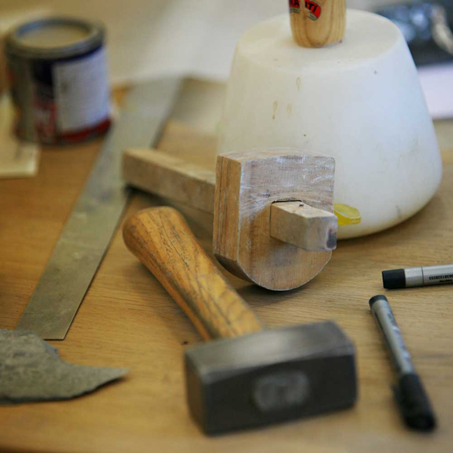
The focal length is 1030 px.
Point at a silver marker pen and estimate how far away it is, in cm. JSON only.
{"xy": [404, 369], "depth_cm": 58.6}
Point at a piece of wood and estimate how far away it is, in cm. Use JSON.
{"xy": [202, 197], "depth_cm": 73.1}
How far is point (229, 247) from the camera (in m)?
0.640
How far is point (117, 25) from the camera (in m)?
1.152
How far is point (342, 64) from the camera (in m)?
0.679
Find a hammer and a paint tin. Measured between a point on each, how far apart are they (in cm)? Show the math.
Hammer: pixel (242, 341), depth ≈ 55.3 cm
Paint tin: pixel (58, 79), depth ≈ 88.6 cm
Gap across the image ≈ 24.3 cm
Depth gap = 88.6 − 55.3 = 33.3 cm
Straight-line distance = √(gap across the image² + depth gap²) = √(24.3² + 33.3²) = 41.2 cm
